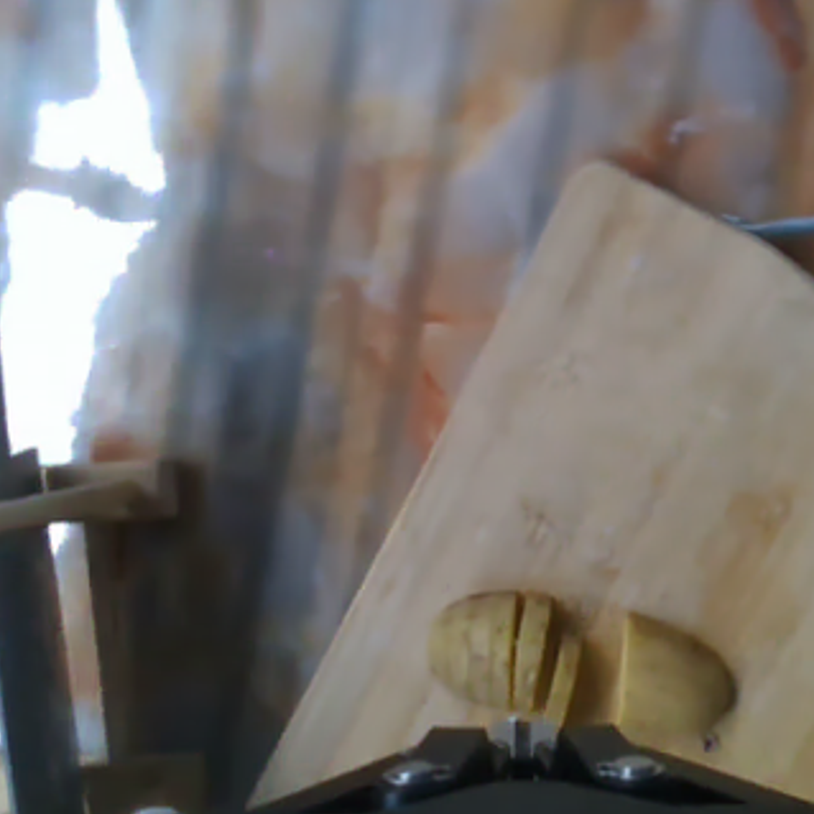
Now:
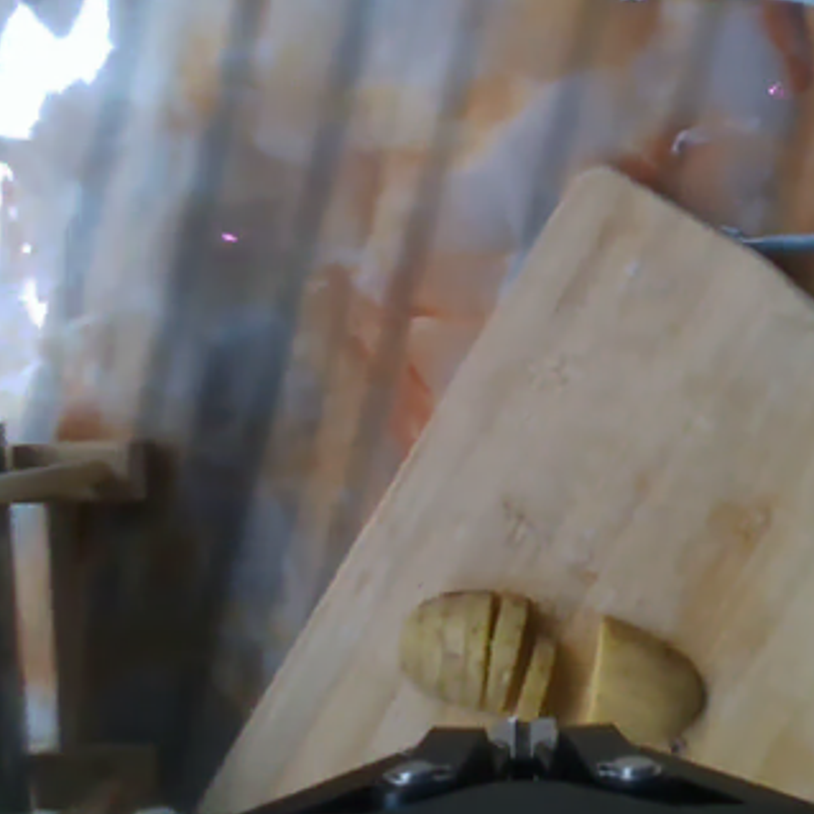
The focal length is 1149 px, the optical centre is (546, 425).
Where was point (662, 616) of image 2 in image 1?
[686, 609]
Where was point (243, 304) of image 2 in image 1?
[259, 321]
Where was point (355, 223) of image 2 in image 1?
[363, 234]
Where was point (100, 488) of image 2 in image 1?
[133, 506]
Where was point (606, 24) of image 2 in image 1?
[592, 17]
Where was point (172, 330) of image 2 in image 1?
[192, 350]
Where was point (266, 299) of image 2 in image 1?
[281, 314]
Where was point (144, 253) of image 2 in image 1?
[161, 277]
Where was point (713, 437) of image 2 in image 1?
[726, 427]
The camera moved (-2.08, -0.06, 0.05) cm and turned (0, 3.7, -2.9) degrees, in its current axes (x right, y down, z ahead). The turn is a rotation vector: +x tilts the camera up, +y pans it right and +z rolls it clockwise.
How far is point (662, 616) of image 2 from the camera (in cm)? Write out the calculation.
Match in image 1: (686, 609)
Lens distortion: small
With the camera's turn undone = (686, 609) rotated by (0, -3.7, 2.9) degrees = (602, 613)
Parallax in x = 602 − 662 = -60 px
Pixels from centre = 602 − 546 = 56 px
Depth = (focal length × move right − pixels from centre × move ahead) ÷ parallax = (1149 × (-2.08) − 56 × 0.05) ÷ (-60) = (-2389.92 − 2.8) ÷ (-60) = -2392.72 ÷ (-60) = 39.9 cm
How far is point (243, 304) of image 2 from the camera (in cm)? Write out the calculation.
Match in image 1: (259, 321)
Lens distortion: small
With the camera's turn undone = (259, 321) rotated by (0, -3.7, 2.9) degrees = (185, 303)
Parallax in x = 185 − 243 = -58 px
Pixels from centre = 185 − 546 = -361 px
Depth = (focal length × move right − pixels from centre × move ahead) ÷ parallax = (1149 × (-2.08) − (-361) × 0.05) ÷ (-58) = (-2389.92 − (-18.05)) ÷ (-58) = -2371.87 ÷ (-58) = 40.9 cm
